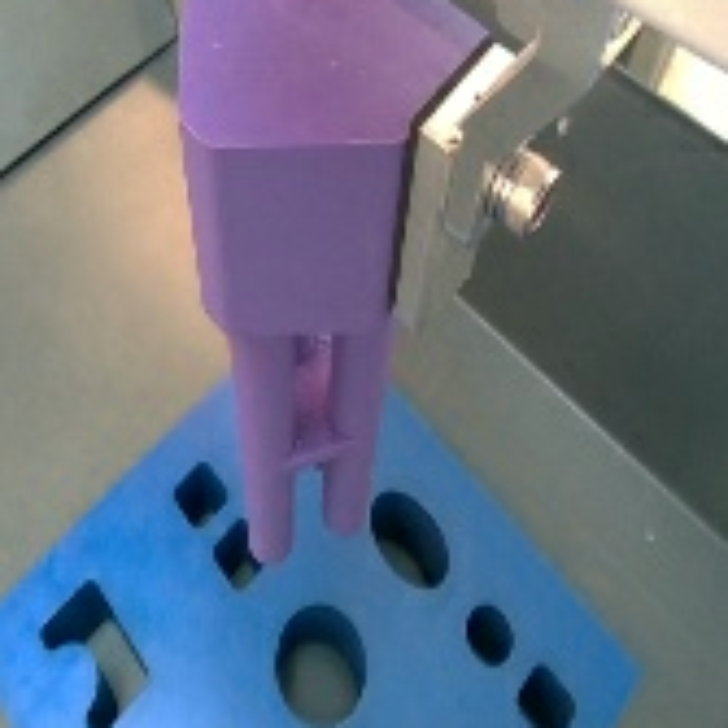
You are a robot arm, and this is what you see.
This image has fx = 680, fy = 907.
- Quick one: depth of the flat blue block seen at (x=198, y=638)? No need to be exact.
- Roughly 32 cm from the viewpoint.
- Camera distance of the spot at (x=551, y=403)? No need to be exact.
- About 46 cm.
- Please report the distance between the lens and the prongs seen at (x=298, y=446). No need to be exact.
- It's roughly 19 cm from the lens.
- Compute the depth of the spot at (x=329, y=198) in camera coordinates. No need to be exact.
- About 11 cm.
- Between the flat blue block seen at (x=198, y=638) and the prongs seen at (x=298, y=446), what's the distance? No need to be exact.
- Around 17 cm, point to point.
